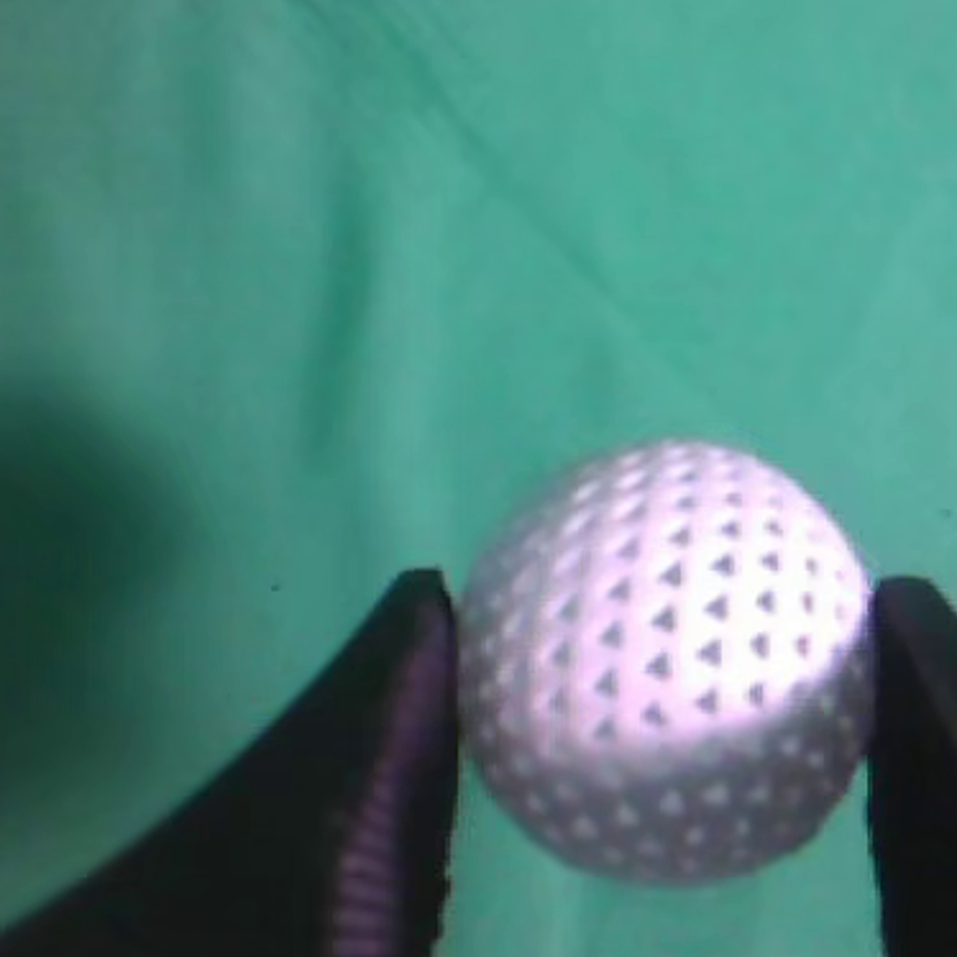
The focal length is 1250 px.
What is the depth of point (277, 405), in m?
0.286
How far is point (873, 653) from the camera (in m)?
0.107
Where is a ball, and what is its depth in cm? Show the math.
Position in the image: (664, 628)
Opposite edges: (665, 441), (665, 884)
Span in the image = 884 − 441 = 443 px
Real span ≈ 3.8 cm
Distance = focal length × real span / span in the image = 1250 × 3.8 / 443 = 10.7 cm
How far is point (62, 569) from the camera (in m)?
0.284
